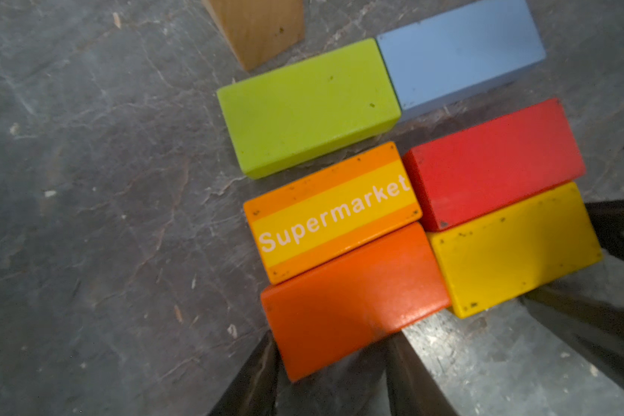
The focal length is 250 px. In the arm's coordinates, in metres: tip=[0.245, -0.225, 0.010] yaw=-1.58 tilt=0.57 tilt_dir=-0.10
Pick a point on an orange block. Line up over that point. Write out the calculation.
Orange block: at (335, 309)
Going straight down, the gripper lands at: (330, 348)
Error right in the image ≈ 0.002 m
Error up in the image ≈ 0.017 m
Image right, in the arm's axes = (cos(yaw), sin(yaw)) = (cos(-1.58), sin(-1.58)) = (-0.009, -1.000)
Image up, in the arm's axes = (-sin(yaw), cos(yaw)) = (1.000, -0.009)
Move = error right × image right + error up × image up = 0.002 × (-0.009, -1.000) + 0.017 × (1.000, -0.009) = (0.017, -0.002) m
New position = tip + move = (0.245, -0.225) + (0.017, -0.002) = (0.262, -0.227) m
Length of the move = √(0.017² + (-0.002)²) = 0.017 m
Lined up before moving (within 0.02 m)? 0.017 < 0.02, so yes
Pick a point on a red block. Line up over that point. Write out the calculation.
Red block: at (490, 165)
Going straight down, the gripper lands at: (330, 348)
Error right in the image ≈ 0.057 m
Error up in the image ≈ 0.064 m
Image right, in the arm's axes = (cos(yaw), sin(yaw)) = (cos(-1.58), sin(-1.58)) = (-0.009, -1.000)
Image up, in the arm's axes = (-sin(yaw), cos(yaw)) = (1.000, -0.009)
Move = error right × image right + error up × image up = 0.057 × (-0.009, -1.000) + 0.064 × (1.000, -0.009) = (0.063, -0.058) m
New position = tip + move = (0.245, -0.225) + (0.063, -0.058) = (0.308, -0.283) m
Length of the move = √(0.063² + (-0.058)²) = 0.086 m
Lined up before moving (within 0.02 m)? 0.086 ≥ 0.02, so no
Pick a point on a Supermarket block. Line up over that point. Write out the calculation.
Supermarket block: at (348, 204)
Going straight down, the gripper lands at: (330, 348)
Error right in the image ≈ 0.006 m
Error up in the image ≈ 0.050 m
Image right, in the arm's axes = (cos(yaw), sin(yaw)) = (cos(-1.58), sin(-1.58)) = (-0.009, -1.000)
Image up, in the arm's axes = (-sin(yaw), cos(yaw)) = (1.000, -0.009)
Move = error right × image right + error up × image up = 0.006 × (-0.009, -1.000) + 0.050 × (1.000, -0.009) = (0.050, -0.006) m
New position = tip + move = (0.245, -0.225) + (0.050, -0.006) = (0.295, -0.231) m
Length of the move = √(0.050² + (-0.006)²) = 0.050 m
Lined up before moving (within 0.02 m)? 0.050 ≥ 0.02, so no
